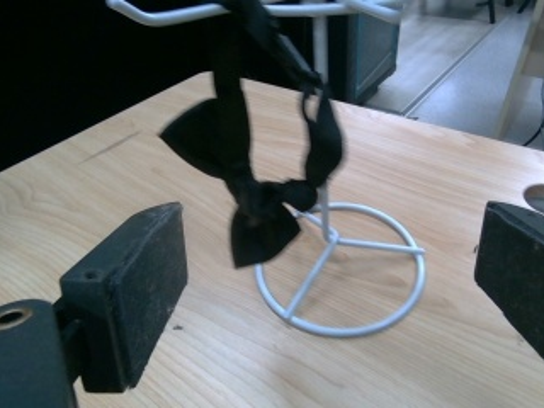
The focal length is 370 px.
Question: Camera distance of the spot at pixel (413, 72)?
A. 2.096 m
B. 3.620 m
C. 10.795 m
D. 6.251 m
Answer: A

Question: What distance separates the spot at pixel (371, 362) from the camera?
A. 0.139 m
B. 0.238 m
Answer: B

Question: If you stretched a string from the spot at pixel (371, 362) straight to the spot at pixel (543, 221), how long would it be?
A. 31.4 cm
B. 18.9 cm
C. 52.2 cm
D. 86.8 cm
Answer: B

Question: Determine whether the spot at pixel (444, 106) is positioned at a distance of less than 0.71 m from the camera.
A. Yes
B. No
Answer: B

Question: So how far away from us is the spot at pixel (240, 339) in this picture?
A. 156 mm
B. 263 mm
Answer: B

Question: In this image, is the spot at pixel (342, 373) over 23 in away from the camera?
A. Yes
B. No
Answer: B

